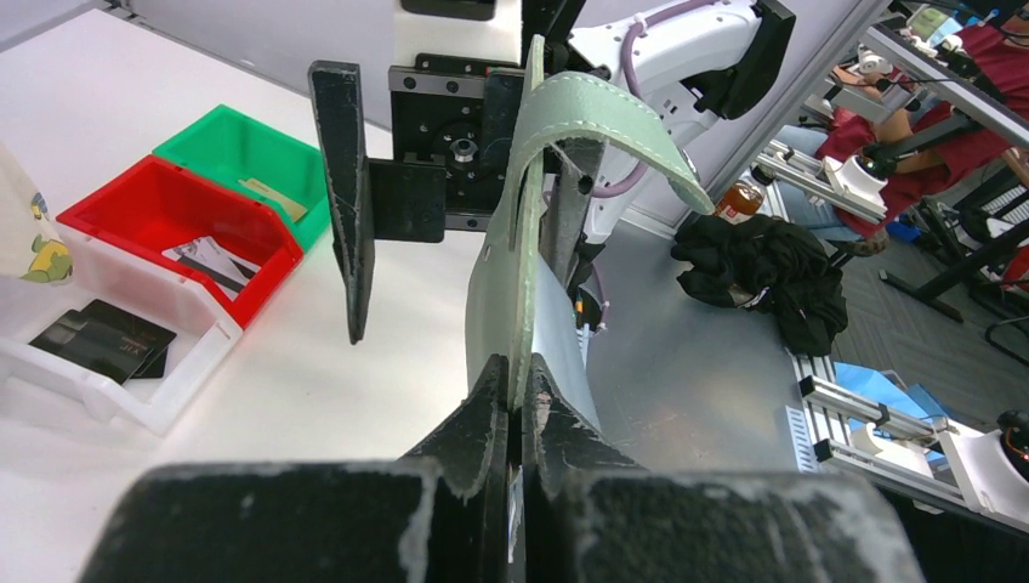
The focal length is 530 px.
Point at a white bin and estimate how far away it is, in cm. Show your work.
Pixel: (115, 278)
Endpoints: (82, 401), (140, 259)
Apparent size = √((140 − 82)² + (401 − 259)²) = 153 px
Physical size ≈ 13.1 cm
Depth = focal length × physical size ÷ apparent size = 530 × 13.1 ÷ 153 = 45.4 cm
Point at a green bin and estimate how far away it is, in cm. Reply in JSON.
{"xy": [226, 148], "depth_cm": 65.4}
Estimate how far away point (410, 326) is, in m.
0.640
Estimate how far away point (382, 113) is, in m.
0.913
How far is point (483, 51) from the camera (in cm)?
24.4
